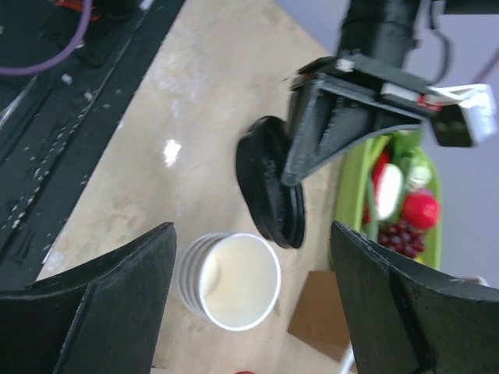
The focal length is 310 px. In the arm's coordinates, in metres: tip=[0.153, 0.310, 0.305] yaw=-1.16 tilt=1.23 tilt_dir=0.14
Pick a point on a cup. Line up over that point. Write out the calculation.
Cup: pixel (226, 280)
Going straight down, the gripper lands at: (114, 256)
Gap right in the image ≈ 0.097 m
Gap up in the image ≈ -0.027 m
Image right, in the arm's axes = (cos(yaw), sin(yaw)) = (cos(-1.16), sin(-1.16)) = (0.399, -0.917)
Image up, in the arm's axes = (-sin(yaw), cos(yaw)) = (0.917, 0.399)
Move = gap right × image right + gap up × image up = 0.097 × (0.399, -0.917) + (-0.027) × (0.917, 0.399) = (0.014, -0.100) m
New position = tip + move = (0.153, 0.310) + (0.014, -0.100) = (0.167, 0.210) m
Distance to move = √(0.014² + (-0.100)²) = 0.101 m
Already lined up (within 0.02 m)? 0.101 ≥ 0.02, so no
